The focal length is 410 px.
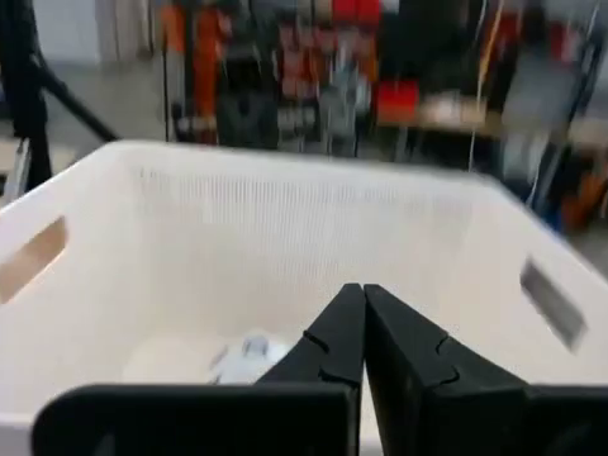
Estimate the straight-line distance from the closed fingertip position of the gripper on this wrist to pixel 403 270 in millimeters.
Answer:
336

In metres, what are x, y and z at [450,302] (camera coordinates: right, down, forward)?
(0.153, 0.078, 0.424)

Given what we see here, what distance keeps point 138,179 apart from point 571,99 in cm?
271.8

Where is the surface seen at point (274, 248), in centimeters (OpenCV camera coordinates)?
(-3.0, 2.1, 42.4)

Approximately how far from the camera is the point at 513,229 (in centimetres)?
33.9

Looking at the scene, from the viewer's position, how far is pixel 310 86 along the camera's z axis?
2.238 m

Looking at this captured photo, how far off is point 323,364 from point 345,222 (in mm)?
355

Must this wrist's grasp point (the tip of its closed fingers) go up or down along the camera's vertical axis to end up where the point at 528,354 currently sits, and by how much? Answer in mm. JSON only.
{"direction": "down", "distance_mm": 71}

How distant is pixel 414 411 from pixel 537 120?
2809mm

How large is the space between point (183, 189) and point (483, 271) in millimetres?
295

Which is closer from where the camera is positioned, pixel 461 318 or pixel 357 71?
pixel 461 318

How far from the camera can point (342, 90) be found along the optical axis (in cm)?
224.3

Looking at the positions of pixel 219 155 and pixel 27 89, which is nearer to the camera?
pixel 219 155

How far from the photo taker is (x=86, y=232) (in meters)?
0.327

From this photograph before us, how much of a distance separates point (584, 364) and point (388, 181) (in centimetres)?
22.5

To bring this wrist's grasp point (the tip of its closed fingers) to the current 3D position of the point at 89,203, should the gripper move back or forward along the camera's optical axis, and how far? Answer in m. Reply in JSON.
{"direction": "forward", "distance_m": 0.222}

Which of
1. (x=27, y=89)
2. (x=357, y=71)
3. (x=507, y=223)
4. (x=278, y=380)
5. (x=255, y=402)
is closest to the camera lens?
(x=255, y=402)

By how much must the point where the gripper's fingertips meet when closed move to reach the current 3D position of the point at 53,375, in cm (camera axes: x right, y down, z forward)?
(-19.2, 8.6, 18.6)

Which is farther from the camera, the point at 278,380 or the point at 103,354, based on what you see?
the point at 103,354

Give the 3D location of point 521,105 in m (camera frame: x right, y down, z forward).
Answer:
(1.292, -0.727, 2.383)

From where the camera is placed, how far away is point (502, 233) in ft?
1.162

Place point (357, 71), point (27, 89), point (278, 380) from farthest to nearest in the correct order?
point (357, 71) → point (27, 89) → point (278, 380)

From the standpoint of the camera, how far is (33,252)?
10.53 inches

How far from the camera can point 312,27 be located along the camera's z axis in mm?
2099

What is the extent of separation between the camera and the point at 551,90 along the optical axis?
2.336 metres

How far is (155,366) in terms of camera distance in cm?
41.2

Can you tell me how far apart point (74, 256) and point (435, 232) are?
1.063 ft
